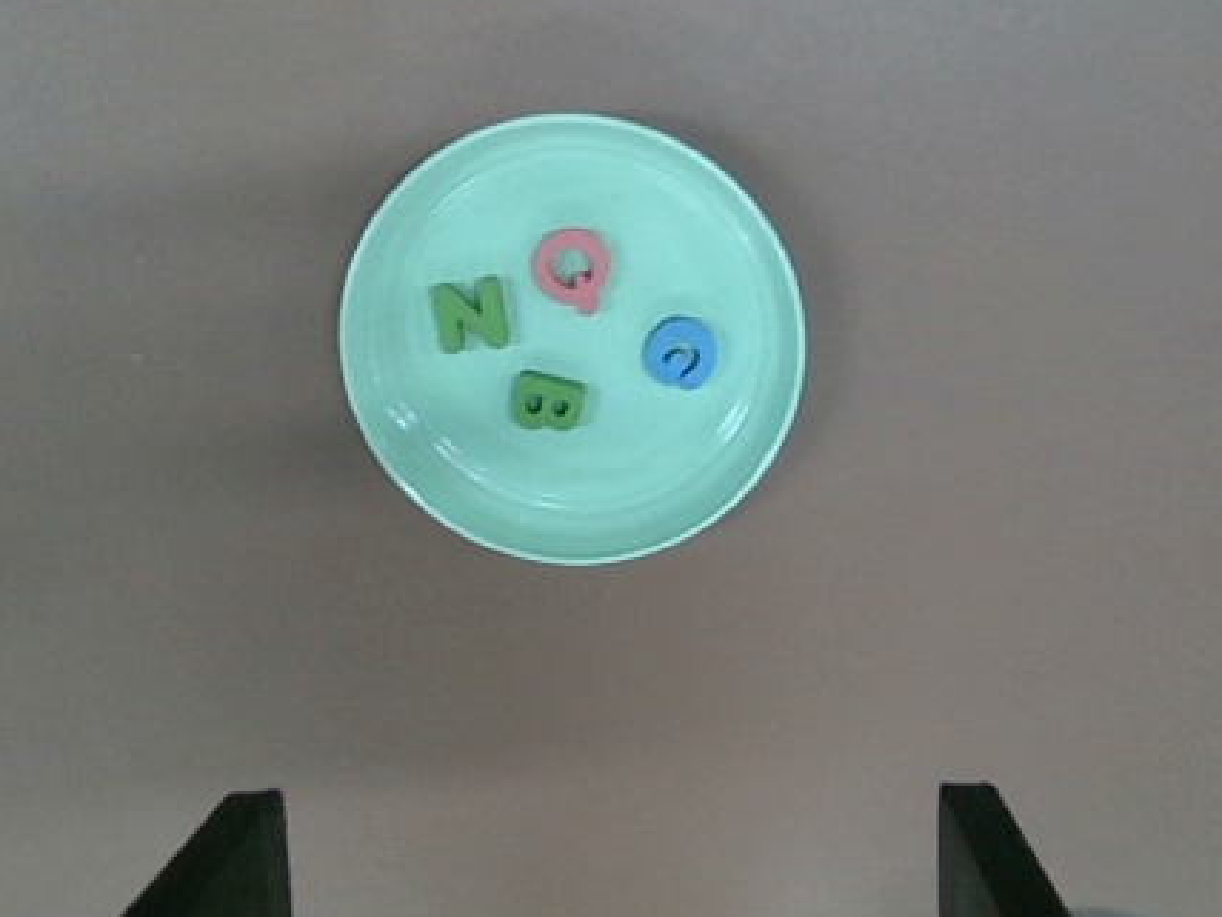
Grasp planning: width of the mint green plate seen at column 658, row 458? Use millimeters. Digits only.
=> 197
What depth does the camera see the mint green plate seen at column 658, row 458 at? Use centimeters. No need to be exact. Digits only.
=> 51
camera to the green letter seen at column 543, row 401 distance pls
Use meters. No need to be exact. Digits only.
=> 0.49
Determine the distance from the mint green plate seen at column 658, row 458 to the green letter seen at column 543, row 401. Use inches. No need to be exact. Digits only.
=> 2
